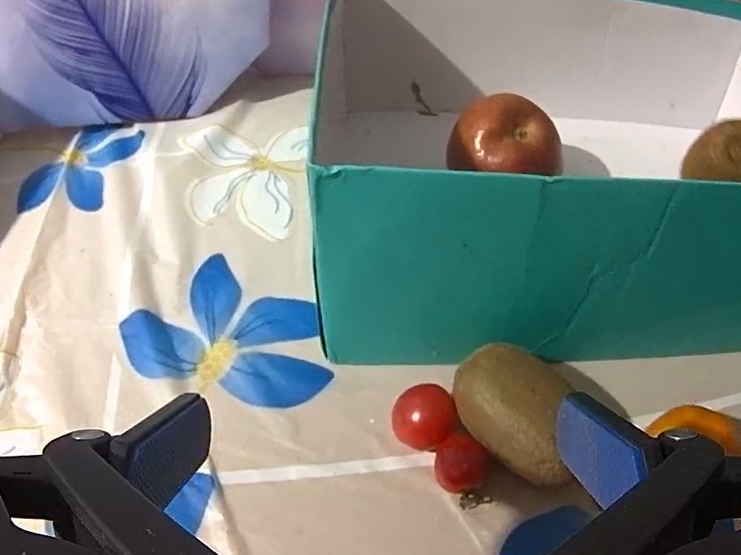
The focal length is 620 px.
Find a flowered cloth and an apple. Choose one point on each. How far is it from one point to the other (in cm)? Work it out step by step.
Flowered cloth: at (16, 292), depth ≈ 29.4 cm
Apple: at (500, 133), depth ≈ 30.9 cm
Offset across the image ≈ 27.4 cm
Depth offset = 30.9 - 29.4 = 1.5 cm
Distance = √(offset across the image² + depth offset²) = √(27.4² + 1.5²) = 27.4 cm
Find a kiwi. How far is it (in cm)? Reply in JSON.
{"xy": [733, 148], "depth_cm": 25.7}
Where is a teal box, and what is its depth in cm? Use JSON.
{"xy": [614, 255], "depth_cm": 21.8}
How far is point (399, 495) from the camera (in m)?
0.23
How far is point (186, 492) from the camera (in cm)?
22.5
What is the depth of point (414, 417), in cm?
23.2
